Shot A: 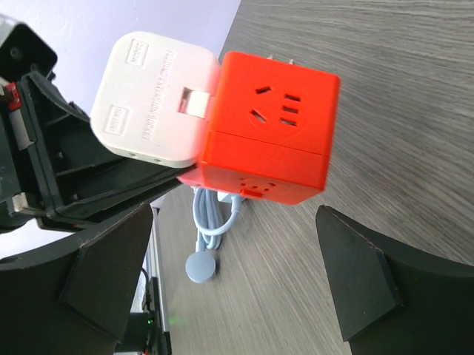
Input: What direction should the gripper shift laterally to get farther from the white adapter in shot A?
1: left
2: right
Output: 2
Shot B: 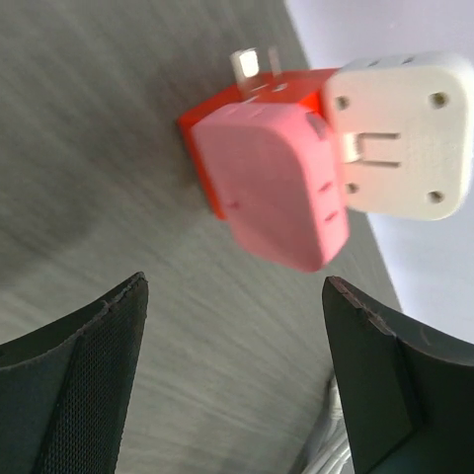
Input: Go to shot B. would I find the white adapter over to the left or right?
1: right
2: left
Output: 1
